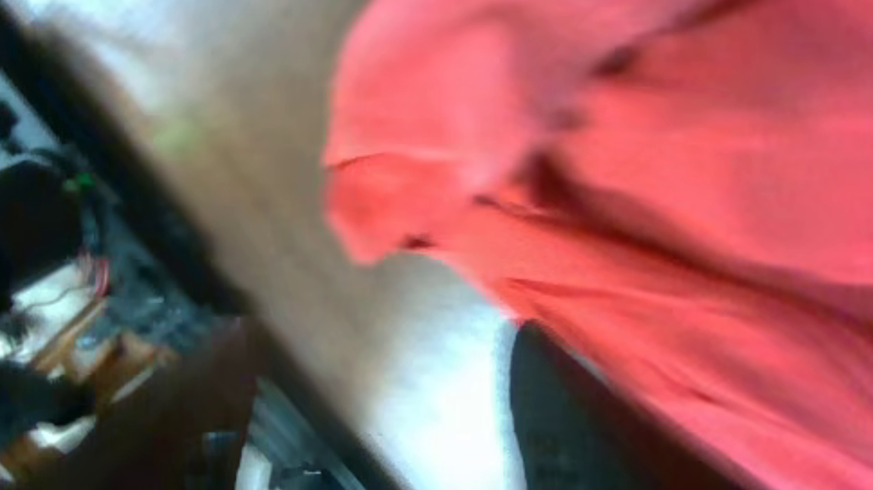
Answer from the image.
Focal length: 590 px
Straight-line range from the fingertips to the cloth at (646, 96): 15.7 cm.
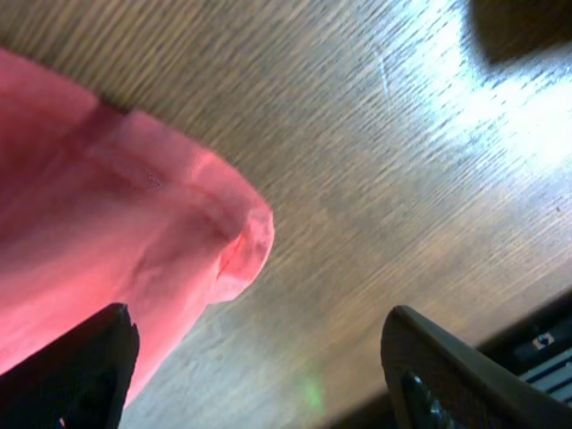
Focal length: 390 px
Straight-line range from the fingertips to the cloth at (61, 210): 8.7 cm.
